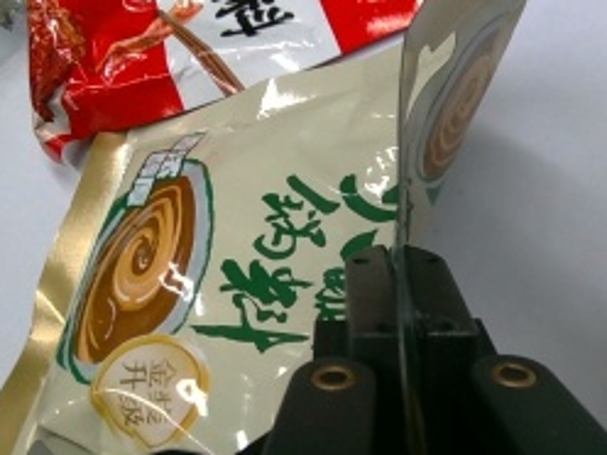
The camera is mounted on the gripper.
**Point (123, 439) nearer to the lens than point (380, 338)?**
no

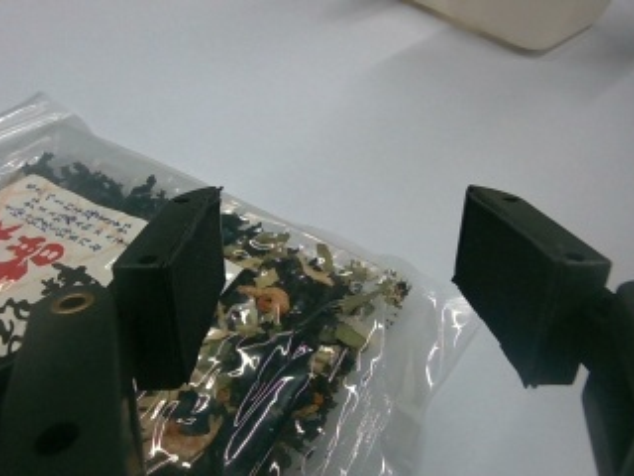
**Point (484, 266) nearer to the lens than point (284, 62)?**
yes

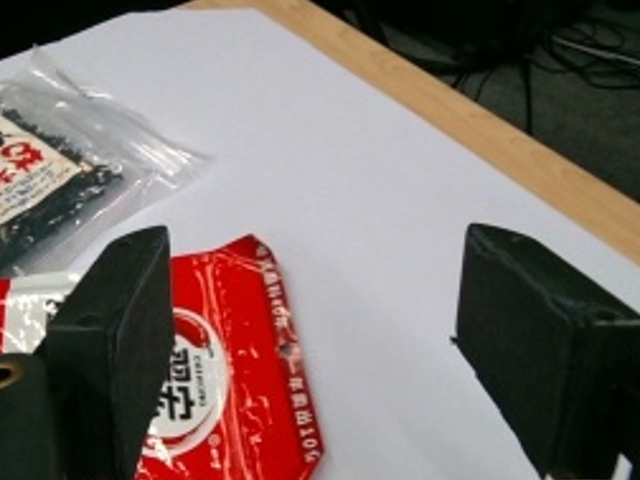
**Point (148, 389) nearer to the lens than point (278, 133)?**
yes

